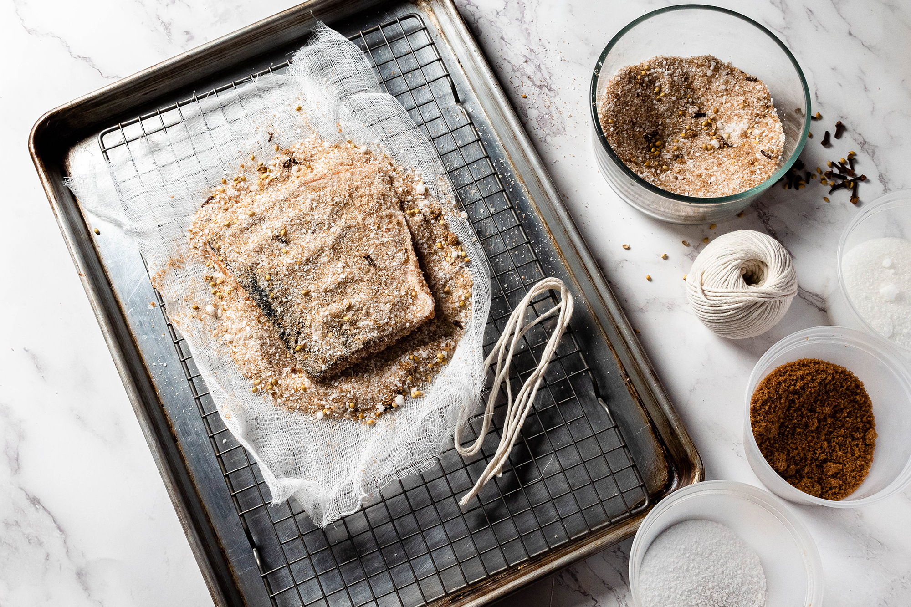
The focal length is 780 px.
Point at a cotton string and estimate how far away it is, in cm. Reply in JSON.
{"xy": [503, 374], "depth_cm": 54.0}
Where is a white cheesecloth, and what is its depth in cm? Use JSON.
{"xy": [166, 214], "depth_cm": 56.6}
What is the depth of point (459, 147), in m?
0.591
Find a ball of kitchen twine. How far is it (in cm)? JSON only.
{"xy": [741, 283], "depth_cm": 54.0}
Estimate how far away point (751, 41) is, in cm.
58.4
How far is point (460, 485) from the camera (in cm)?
55.7
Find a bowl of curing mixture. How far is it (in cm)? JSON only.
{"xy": [696, 112], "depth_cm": 59.0}
